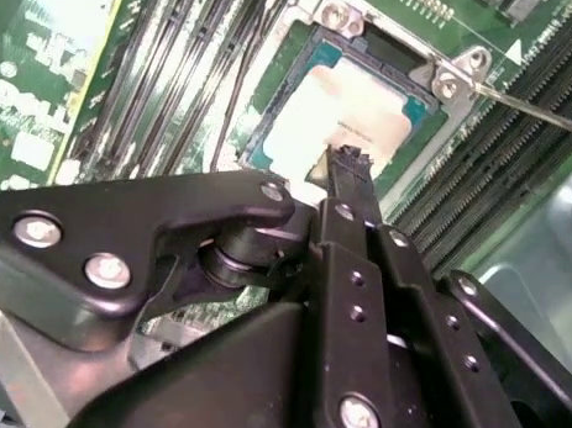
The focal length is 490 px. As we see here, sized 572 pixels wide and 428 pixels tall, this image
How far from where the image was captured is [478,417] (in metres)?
0.07

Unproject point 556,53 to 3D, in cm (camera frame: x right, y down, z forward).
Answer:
(9.3, -5.5, 16.3)

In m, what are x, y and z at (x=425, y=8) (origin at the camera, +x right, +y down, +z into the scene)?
(0.046, -0.067, 0.157)

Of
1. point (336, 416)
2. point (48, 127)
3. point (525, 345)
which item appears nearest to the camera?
point (336, 416)

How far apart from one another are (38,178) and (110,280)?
0.15m

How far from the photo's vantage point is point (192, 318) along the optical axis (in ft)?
0.79

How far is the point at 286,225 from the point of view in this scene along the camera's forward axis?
116mm

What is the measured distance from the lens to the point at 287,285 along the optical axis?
0.382ft

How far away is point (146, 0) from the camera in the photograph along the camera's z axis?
153mm

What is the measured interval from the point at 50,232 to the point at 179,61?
0.11 meters

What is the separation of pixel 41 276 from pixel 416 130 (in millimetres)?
144

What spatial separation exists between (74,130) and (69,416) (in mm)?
112

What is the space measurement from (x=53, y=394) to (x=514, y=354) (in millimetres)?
88

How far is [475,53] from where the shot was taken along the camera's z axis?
16.4cm

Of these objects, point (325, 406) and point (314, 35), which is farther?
point (314, 35)

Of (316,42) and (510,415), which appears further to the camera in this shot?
(316,42)

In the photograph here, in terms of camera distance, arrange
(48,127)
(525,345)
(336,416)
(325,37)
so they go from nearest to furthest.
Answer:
1. (336,416)
2. (525,345)
3. (325,37)
4. (48,127)

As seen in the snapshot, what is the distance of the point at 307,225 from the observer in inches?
4.74

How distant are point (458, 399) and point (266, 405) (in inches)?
1.22

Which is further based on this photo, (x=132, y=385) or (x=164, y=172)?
(x=164, y=172)

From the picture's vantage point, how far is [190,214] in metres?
0.09

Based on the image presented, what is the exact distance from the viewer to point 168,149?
186 millimetres

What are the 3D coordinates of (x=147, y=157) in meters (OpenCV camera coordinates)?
(-0.052, -0.022, 0.186)
